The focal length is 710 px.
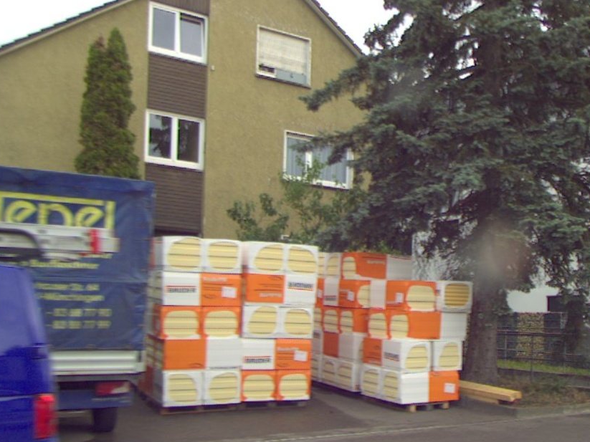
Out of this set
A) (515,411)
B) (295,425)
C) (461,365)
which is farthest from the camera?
(461,365)

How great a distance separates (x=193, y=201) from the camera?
18565 millimetres

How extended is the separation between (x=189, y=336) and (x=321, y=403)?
233 cm

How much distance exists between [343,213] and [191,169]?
20.6 ft

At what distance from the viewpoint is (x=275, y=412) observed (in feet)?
34.4

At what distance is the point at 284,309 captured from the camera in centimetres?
1125

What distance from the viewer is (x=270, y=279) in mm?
11120

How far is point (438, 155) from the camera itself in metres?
11.4

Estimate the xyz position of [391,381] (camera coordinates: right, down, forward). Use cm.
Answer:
(157, 251, 1125)

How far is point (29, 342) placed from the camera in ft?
15.1

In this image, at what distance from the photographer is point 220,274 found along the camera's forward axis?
10.8 meters

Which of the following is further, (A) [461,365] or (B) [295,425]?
(A) [461,365]

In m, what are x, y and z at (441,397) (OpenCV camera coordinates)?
(2.46, 2.85, 11.51)

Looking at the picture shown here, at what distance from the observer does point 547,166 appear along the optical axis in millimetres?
11170

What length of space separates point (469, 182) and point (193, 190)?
9.46 m

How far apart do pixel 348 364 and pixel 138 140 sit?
8488 mm

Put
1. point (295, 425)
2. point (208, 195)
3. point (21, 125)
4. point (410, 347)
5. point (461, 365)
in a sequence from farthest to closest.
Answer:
point (208, 195) > point (21, 125) > point (461, 365) > point (410, 347) > point (295, 425)

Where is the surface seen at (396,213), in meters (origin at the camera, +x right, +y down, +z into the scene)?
(1.74, -0.12, 12.02)

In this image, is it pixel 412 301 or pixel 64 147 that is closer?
pixel 412 301

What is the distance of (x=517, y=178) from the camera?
36.0ft

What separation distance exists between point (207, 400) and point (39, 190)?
4458 mm

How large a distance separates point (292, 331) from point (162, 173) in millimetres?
8155

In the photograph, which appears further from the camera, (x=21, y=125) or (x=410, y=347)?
(x=21, y=125)
